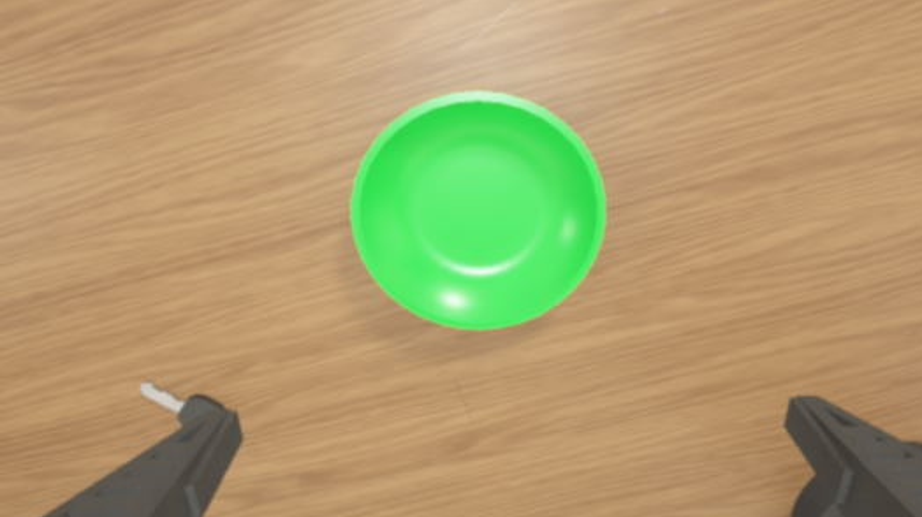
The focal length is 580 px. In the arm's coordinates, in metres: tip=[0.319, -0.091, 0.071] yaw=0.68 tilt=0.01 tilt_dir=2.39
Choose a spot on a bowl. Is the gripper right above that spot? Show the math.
Bowl: at (477, 210)
Going straight down, the gripper lands at: (498, 206)
Error right in the image ≈ -0.009 m
Error up in the image ≈ -0.002 m
Image right, in the arm's axes = (cos(yaw), sin(yaw)) = (cos(0.68), sin(0.68)) = (0.778, 0.629)
Image up, in the arm's axes = (-sin(yaw), cos(yaw)) = (-0.629, 0.778)
Move = error right * image right + error up * image up = -0.009 * (0.778, 0.629) + (-0.002) * (-0.629, 0.778) = (-0.006, -0.007) m
Target = tip + move = (0.319, -0.091) + (-0.006, -0.007) = (0.313, -0.098) m
Length of the move = sqrt((-0.006)^2 + (-0.007)^2) = 0.009 m
Lined up (within 0.02 m)? 0.009 < 0.02, so yes
